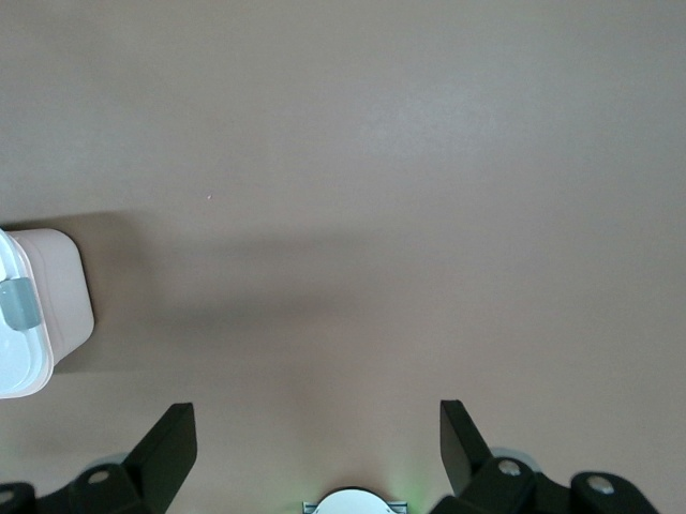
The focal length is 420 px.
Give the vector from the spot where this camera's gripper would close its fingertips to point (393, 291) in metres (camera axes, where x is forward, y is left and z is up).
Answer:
(0.482, -0.086, 0.008)

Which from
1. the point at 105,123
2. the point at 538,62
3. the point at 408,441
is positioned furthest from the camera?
the point at 408,441

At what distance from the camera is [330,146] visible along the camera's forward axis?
60.5cm

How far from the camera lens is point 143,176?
0.63 metres

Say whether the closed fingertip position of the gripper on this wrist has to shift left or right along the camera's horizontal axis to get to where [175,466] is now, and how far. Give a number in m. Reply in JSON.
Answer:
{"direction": "left", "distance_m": 0.044}

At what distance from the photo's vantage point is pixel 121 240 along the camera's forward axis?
0.66 m

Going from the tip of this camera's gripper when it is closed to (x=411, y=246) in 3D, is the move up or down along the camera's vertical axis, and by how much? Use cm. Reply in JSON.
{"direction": "up", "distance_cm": 7.8}

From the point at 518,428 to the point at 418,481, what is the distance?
0.19 m

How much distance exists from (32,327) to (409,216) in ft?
1.71

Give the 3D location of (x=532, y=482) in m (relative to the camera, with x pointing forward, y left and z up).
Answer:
(0.099, -0.045, -0.054)

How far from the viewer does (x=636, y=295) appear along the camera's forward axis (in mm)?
623

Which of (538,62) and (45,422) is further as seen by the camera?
(45,422)

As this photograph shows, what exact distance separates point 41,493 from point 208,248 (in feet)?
1.93

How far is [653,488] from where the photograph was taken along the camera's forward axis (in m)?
0.69

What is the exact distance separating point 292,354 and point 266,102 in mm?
393

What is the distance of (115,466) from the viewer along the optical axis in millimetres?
109

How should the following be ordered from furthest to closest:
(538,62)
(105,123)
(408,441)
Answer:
(408,441), (105,123), (538,62)

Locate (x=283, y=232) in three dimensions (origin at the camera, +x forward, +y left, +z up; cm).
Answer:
(63.6, 9.5, 4.0)

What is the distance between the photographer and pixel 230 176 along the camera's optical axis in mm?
623

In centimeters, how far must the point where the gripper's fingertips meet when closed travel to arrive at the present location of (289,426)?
59.5

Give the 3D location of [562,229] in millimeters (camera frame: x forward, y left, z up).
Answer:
(609, -320, 43)

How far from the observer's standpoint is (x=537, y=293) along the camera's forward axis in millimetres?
632

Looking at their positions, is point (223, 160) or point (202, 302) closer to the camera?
point (223, 160)

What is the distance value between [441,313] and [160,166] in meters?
0.49

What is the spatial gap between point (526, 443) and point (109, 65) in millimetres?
880

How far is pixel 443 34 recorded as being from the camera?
564 millimetres

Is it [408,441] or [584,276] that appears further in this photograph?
[408,441]
